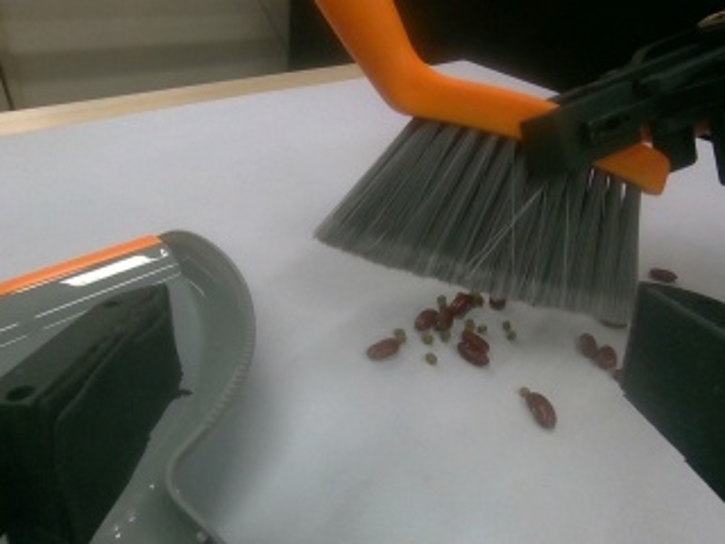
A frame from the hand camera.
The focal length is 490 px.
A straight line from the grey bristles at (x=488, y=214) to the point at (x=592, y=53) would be 0.822 m long.
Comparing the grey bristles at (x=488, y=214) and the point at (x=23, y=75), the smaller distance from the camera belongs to the grey bristles at (x=488, y=214).
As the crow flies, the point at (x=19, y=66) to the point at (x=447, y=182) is 1.440 m.
